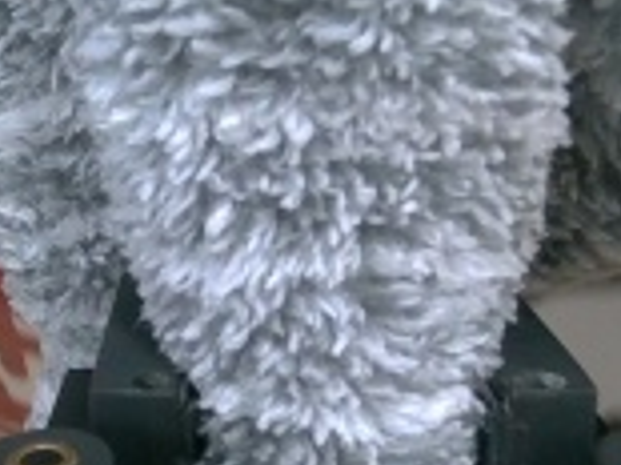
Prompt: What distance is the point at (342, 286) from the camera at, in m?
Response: It's roughly 0.077 m from the lens.

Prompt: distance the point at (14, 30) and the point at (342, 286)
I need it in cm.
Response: My estimate is 4.1 cm.

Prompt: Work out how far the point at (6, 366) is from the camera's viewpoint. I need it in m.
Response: 0.240 m or so.

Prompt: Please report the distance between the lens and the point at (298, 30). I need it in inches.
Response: 2.8 in, roughly.

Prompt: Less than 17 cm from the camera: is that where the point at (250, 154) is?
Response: yes

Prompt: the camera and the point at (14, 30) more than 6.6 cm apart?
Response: yes

